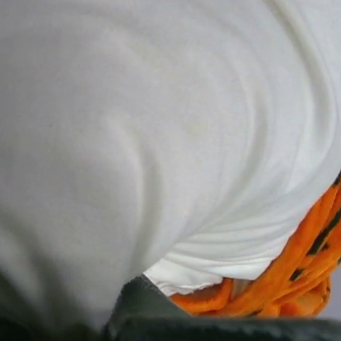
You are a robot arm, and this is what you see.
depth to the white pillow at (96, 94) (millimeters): 78
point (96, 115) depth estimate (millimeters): 77
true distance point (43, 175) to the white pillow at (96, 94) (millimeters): 18
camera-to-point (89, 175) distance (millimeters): 76
